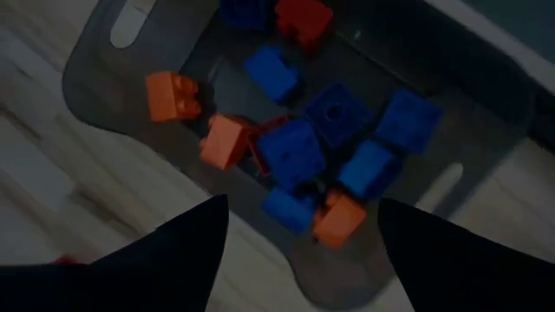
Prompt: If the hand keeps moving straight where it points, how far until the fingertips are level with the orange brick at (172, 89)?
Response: 9.6 cm

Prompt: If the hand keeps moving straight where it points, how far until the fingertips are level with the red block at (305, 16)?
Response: 9.1 cm

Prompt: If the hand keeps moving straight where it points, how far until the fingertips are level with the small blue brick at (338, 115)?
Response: 7.9 cm

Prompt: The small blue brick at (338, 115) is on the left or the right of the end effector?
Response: right

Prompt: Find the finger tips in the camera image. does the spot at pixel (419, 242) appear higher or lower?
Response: lower

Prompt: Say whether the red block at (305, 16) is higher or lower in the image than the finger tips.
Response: higher

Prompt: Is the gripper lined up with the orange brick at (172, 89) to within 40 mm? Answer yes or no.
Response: no

